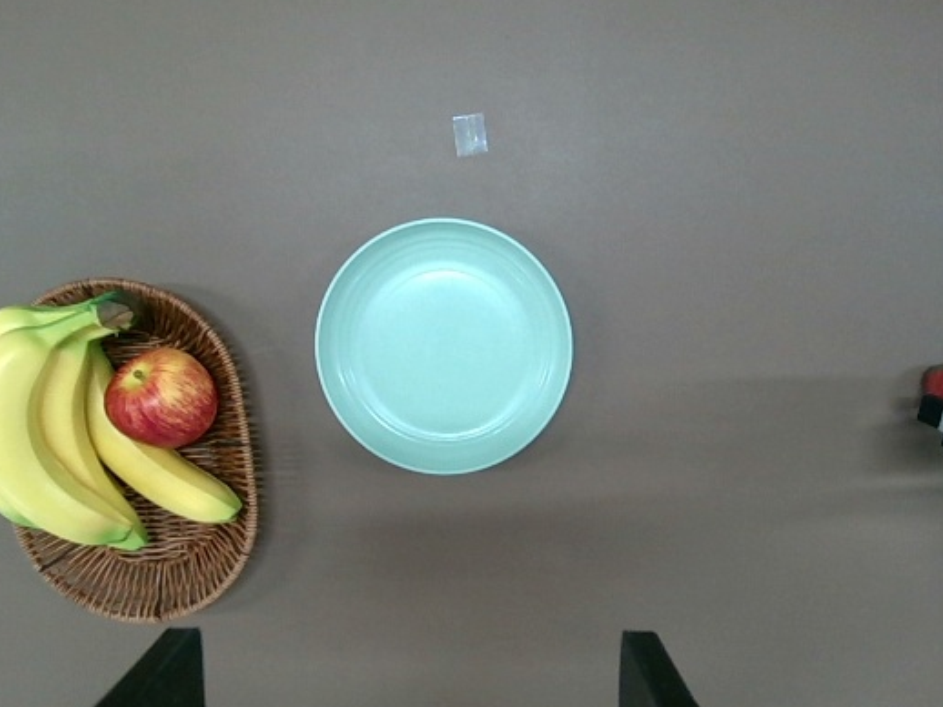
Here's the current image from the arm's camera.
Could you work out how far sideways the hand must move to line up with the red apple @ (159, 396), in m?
left by 0.212
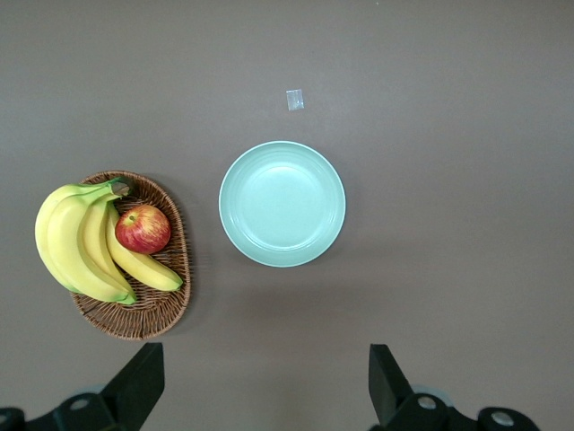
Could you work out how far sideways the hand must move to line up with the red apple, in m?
left by 0.212
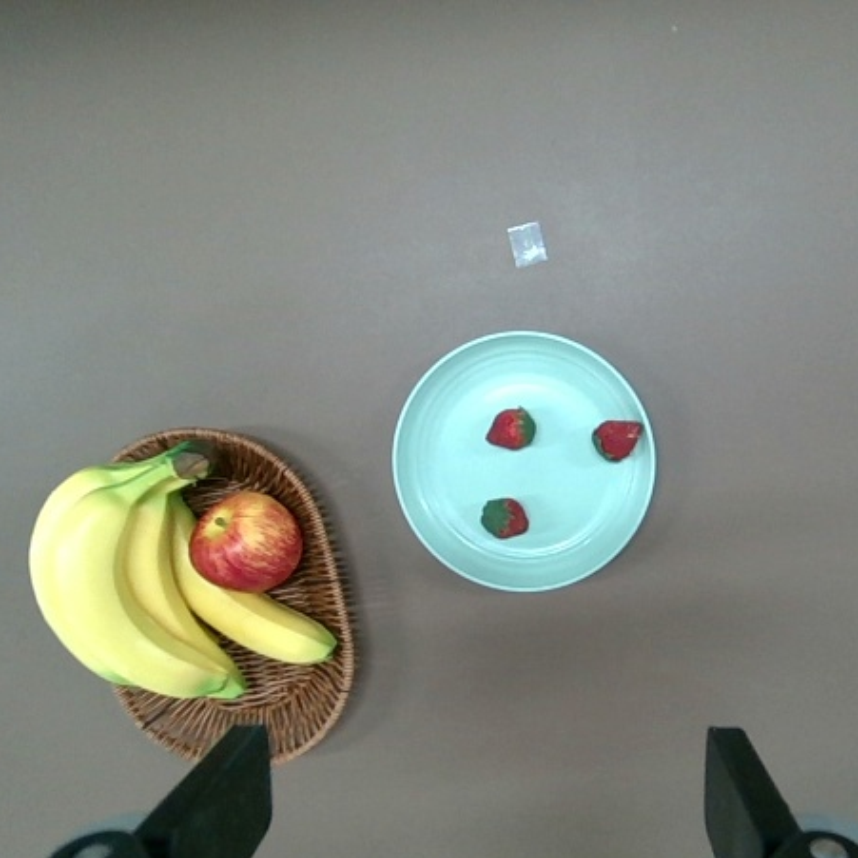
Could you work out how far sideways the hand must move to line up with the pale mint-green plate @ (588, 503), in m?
right by 0.050
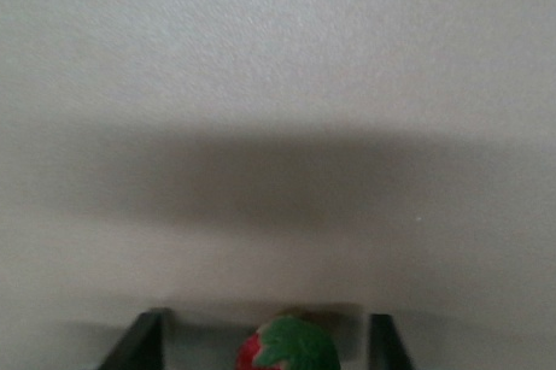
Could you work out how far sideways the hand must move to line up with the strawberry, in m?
right by 0.009
